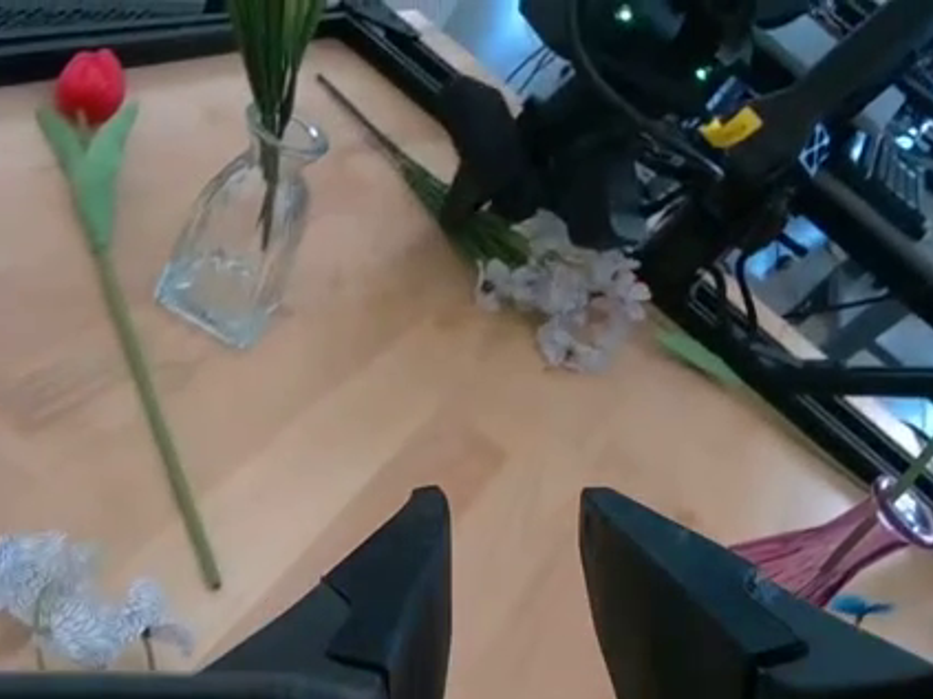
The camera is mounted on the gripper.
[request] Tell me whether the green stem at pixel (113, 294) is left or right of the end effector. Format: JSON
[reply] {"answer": "left"}
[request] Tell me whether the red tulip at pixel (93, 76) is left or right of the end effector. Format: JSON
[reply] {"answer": "left"}
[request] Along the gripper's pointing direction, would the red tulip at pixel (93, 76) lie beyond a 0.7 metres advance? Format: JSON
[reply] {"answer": false}
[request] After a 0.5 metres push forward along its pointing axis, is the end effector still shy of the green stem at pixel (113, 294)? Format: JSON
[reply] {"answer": false}
